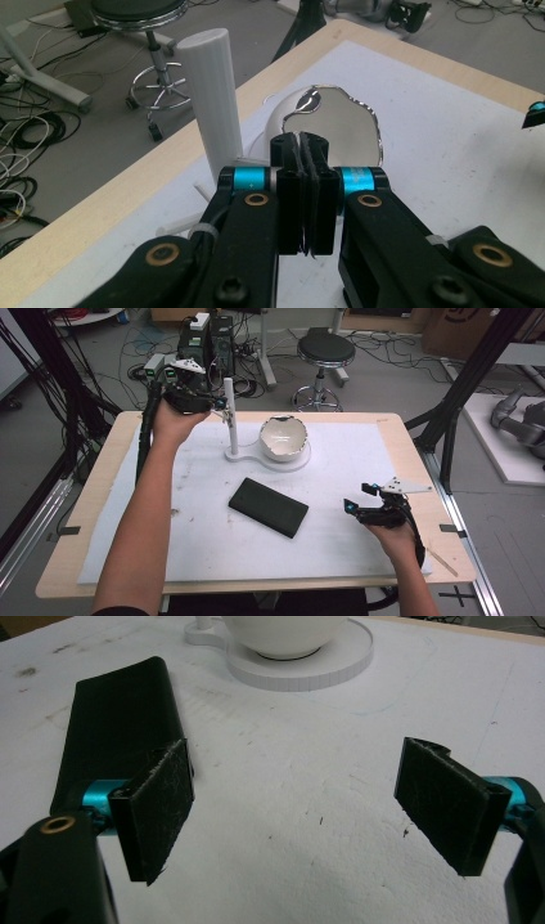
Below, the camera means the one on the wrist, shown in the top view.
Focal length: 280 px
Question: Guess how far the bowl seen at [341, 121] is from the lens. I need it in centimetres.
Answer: 34.3cm

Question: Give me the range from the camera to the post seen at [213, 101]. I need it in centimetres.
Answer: 11.9cm

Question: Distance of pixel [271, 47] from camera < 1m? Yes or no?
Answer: no

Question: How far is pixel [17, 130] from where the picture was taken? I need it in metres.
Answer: 1.248m

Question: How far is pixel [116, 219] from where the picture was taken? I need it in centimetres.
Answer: 34.6cm

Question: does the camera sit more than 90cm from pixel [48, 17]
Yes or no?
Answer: yes

